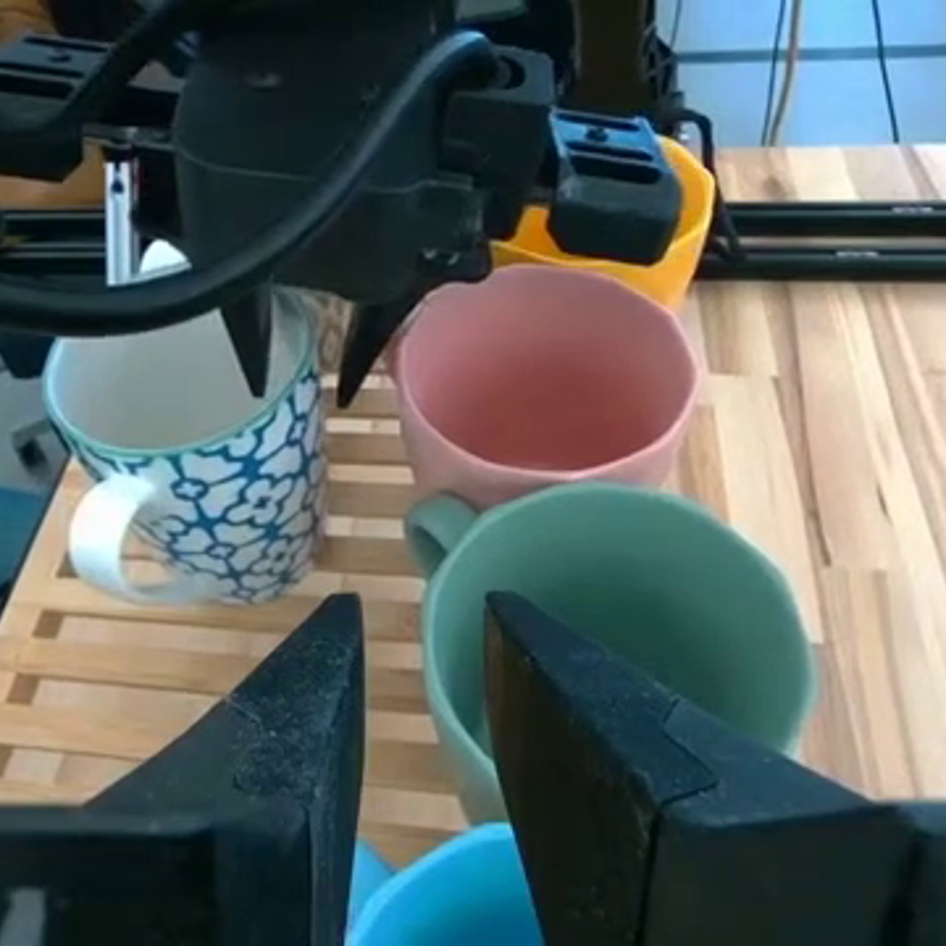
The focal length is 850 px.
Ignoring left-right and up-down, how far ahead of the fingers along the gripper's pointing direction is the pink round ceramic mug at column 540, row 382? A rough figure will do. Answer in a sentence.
Counting only the direction the gripper points, the pink round ceramic mug at column 540, row 382 is ahead of the jaw tips by 20 cm.

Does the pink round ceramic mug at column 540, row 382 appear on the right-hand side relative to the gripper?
yep

